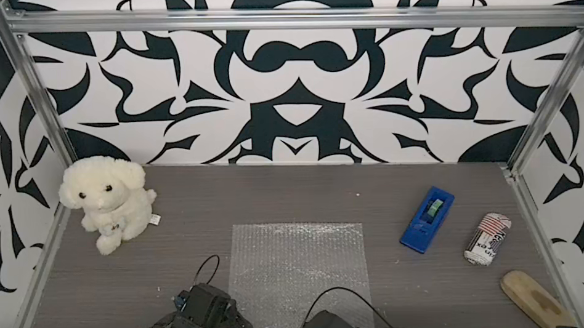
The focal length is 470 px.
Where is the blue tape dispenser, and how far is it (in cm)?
(427, 220), 105.5 cm
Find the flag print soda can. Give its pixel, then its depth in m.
(483, 245), 1.029 m
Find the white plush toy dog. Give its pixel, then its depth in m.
(112, 195), 0.944 m
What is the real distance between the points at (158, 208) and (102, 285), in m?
0.220
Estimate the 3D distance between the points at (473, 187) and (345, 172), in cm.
33.5
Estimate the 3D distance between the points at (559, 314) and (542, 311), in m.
0.032
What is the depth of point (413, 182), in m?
1.219
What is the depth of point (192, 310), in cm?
70.6
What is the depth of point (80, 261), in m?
1.074
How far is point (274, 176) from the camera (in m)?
1.266
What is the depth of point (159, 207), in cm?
113.3
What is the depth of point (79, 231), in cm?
109.3
